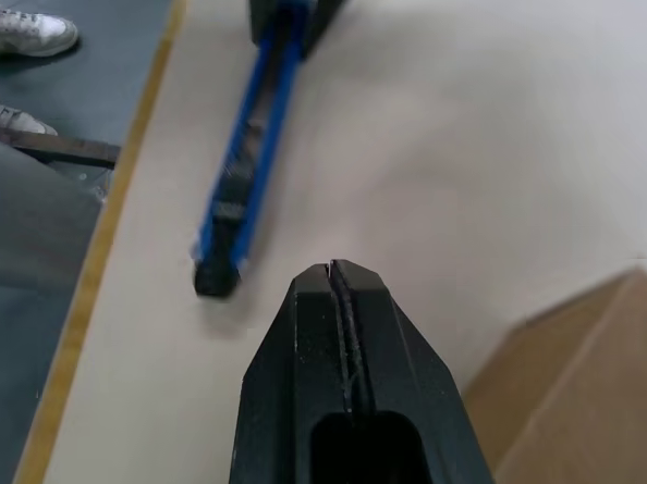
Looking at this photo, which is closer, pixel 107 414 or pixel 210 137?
pixel 107 414

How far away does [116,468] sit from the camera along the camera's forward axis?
104 millimetres

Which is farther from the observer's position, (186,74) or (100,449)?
(186,74)

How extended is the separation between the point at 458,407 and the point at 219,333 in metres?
0.074

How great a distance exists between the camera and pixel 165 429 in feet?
0.356

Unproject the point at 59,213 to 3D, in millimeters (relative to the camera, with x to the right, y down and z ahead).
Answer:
(-185, -20, 295)

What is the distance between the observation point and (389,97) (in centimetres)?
14.9

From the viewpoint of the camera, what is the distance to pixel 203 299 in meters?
0.120

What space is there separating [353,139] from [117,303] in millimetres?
88

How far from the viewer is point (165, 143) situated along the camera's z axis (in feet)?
0.438

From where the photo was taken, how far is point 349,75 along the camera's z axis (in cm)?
14.9

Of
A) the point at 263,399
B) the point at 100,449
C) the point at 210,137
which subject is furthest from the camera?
the point at 210,137

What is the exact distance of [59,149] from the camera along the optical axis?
2.489 feet

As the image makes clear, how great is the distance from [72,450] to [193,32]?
13.4cm

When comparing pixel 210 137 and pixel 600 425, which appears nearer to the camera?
pixel 600 425

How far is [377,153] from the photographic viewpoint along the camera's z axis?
0.464 ft

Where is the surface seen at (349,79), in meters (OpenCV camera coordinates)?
(0.009, -0.056, 0.149)

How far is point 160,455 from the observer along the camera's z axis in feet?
0.349

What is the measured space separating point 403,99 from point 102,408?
132 mm

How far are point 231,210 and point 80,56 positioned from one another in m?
1.032

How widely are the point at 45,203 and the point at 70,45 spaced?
33.14 inches

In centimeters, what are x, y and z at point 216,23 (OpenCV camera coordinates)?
(-3.8, -7.7, 14.9)

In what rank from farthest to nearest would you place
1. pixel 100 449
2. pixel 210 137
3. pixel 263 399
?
pixel 210 137 > pixel 100 449 > pixel 263 399
